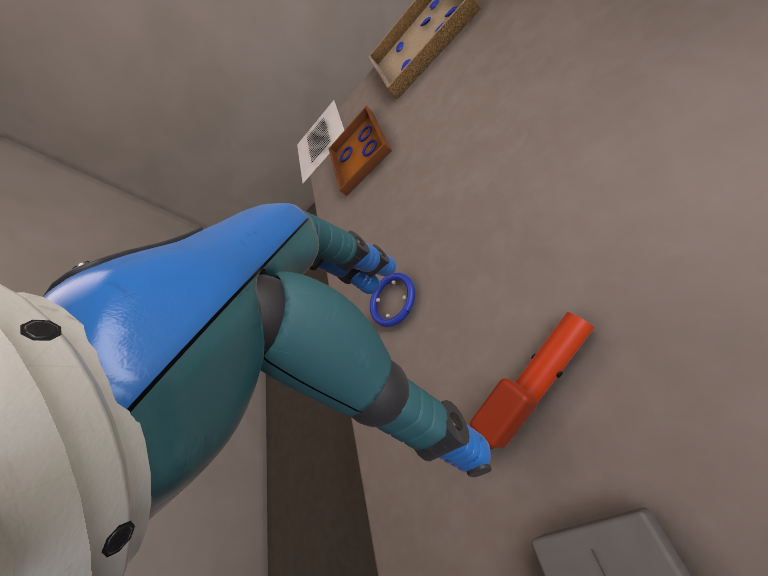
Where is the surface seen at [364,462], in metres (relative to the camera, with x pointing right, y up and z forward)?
(-0.039, -0.345, 0.651)

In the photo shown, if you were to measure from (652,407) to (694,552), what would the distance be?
14.0 cm

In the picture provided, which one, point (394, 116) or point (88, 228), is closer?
point (394, 116)

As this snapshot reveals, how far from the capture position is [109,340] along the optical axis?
0.052m

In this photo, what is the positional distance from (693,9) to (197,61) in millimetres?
2290

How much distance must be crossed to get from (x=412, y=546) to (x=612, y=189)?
651 millimetres

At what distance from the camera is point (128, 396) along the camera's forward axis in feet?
0.163

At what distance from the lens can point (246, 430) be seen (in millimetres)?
2048

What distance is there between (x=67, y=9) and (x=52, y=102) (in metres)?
0.535

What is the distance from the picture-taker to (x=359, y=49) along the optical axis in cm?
206.7

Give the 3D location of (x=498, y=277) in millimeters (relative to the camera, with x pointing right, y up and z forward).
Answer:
(207, 19, 596)

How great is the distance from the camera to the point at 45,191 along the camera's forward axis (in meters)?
1.982

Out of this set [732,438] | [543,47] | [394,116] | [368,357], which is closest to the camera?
[368,357]

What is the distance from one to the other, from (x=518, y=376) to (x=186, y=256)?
52.9 cm

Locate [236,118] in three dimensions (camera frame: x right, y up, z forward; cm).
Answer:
(-98.6, 113.3, 220.2)

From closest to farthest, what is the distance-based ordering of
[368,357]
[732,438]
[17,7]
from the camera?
[368,357] → [732,438] → [17,7]

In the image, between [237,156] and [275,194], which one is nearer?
[237,156]

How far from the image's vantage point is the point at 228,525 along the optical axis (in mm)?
1694

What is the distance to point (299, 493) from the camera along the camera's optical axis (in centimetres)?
174.8

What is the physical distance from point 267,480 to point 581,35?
236.7cm

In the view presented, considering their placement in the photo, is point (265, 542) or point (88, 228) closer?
point (265, 542)

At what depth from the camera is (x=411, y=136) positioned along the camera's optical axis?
3.063 feet

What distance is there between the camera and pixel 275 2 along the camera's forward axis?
1.811 metres
